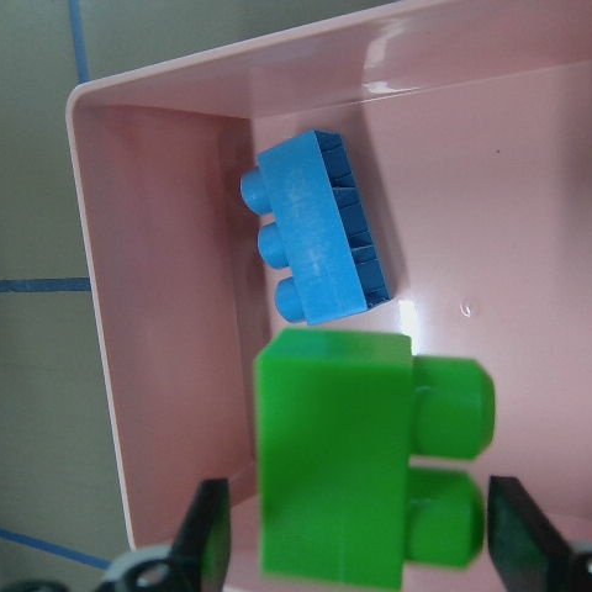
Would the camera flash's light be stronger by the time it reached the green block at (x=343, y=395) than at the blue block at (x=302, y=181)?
Yes
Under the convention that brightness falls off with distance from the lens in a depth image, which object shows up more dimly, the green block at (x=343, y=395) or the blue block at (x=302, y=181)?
The blue block
